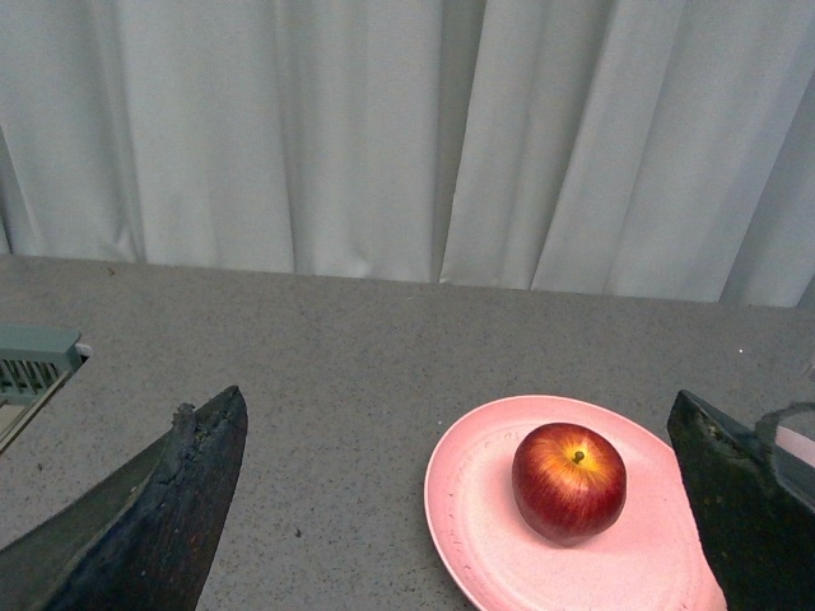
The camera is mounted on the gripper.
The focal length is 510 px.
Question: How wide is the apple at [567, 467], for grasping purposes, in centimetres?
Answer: 7.7 cm or so.

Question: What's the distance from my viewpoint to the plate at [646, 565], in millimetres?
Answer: The plate at [646, 565] sits about 361 mm away.

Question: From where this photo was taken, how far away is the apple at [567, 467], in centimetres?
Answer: Roughly 34.8 cm.

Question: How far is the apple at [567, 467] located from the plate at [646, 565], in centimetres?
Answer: Around 9.7 cm.

